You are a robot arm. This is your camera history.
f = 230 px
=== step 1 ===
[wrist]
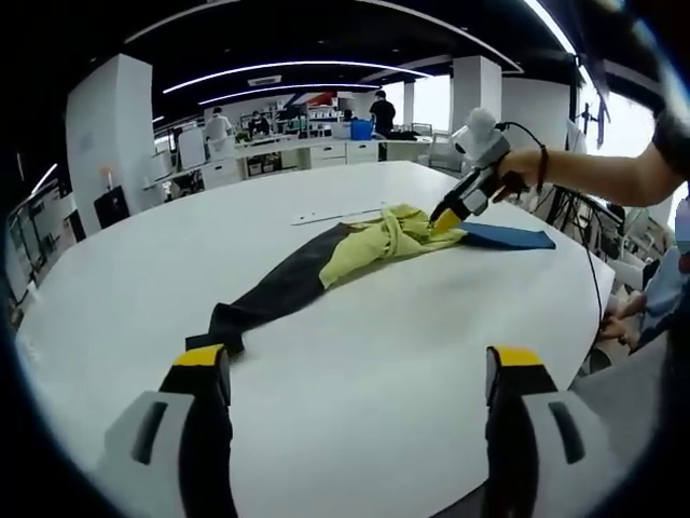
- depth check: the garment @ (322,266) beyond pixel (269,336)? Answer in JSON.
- {"estimate": true}
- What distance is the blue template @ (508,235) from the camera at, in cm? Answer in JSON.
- {"estimate_cm": 46.7}
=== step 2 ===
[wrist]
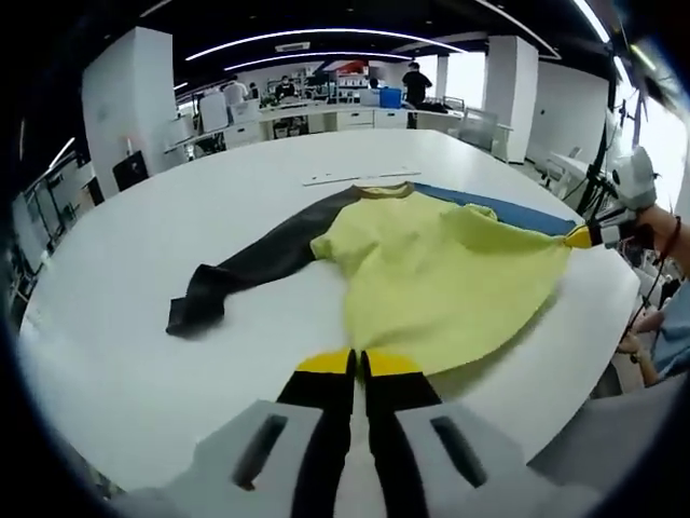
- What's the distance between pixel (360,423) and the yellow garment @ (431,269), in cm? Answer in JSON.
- {"estimate_cm": 18.8}
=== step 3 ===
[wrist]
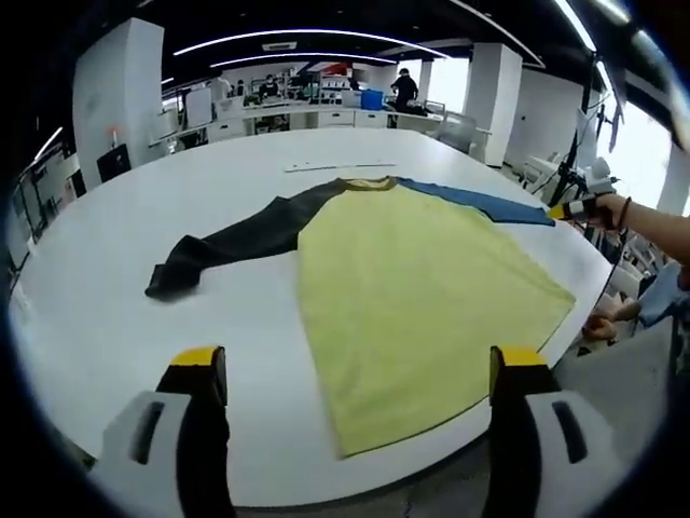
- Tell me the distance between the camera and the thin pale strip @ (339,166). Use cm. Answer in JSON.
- {"estimate_cm": 54.3}
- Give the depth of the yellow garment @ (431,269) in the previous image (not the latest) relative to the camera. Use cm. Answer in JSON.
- {"estimate_cm": 26.5}
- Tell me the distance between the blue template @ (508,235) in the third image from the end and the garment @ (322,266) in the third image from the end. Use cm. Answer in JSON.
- {"estimate_cm": 44.3}
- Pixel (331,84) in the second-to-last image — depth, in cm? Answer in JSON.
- {"estimate_cm": 464.2}
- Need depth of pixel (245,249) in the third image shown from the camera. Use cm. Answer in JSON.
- {"estimate_cm": 27.9}
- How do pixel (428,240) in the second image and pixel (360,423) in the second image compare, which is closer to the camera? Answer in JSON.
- {"estimate": "pixel (360,423) in the second image"}
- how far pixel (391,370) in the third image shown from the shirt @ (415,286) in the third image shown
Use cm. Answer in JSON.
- {"estimate_cm": 10.4}
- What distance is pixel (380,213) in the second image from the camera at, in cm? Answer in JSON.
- {"estimate_cm": 36.9}
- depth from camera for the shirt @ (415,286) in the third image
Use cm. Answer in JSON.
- {"estimate_cm": 25.2}
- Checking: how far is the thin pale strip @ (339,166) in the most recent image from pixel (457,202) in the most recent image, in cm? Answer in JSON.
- {"estimate_cm": 29.6}
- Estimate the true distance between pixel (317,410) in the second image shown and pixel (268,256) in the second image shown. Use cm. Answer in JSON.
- {"estimate_cm": 25.4}
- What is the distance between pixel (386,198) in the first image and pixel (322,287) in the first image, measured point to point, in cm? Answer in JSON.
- {"estimate_cm": 42.3}
